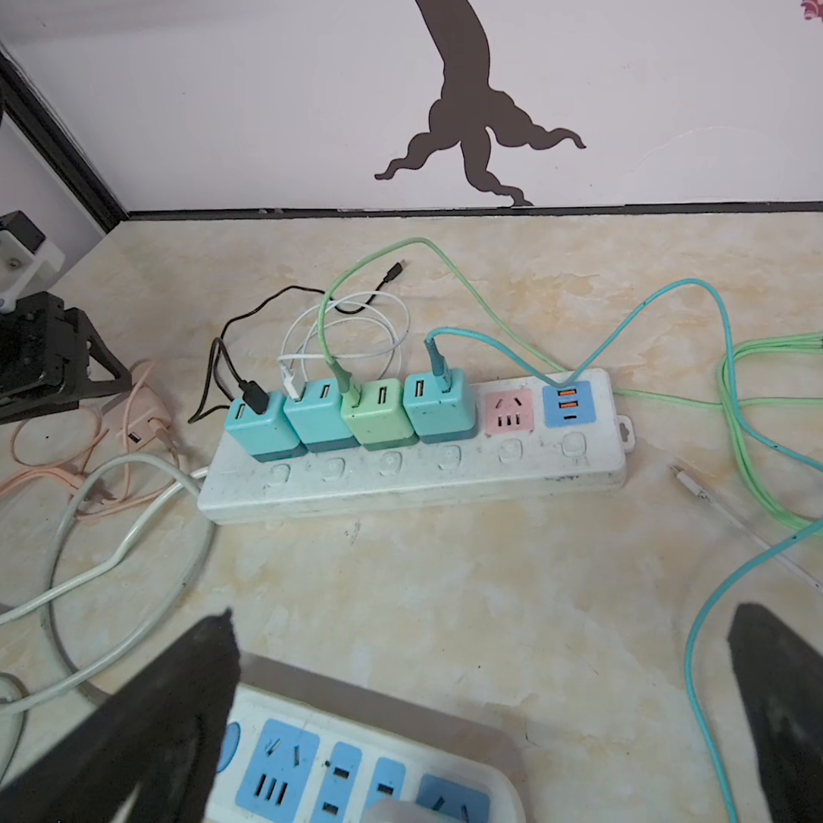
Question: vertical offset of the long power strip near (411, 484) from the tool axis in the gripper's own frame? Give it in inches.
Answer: Move the gripper 5.7 inches down.

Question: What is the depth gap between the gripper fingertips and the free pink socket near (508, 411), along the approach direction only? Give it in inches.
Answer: About 9.5 inches.

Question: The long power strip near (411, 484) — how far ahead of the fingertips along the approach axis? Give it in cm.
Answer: 20.5 centimeters or so.

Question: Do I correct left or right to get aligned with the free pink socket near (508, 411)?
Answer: Looks like right.

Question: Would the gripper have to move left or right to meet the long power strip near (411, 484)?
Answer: Going by the photo, left.

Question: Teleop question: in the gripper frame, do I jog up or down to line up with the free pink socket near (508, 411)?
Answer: It's down.

